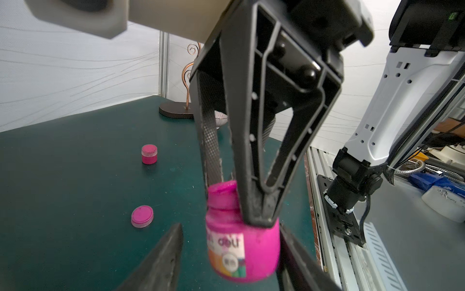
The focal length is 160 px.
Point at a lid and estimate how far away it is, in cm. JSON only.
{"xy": [142, 220], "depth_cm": 26.5}
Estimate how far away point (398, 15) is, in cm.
26.9
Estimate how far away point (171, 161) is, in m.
0.417
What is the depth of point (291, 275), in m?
0.068
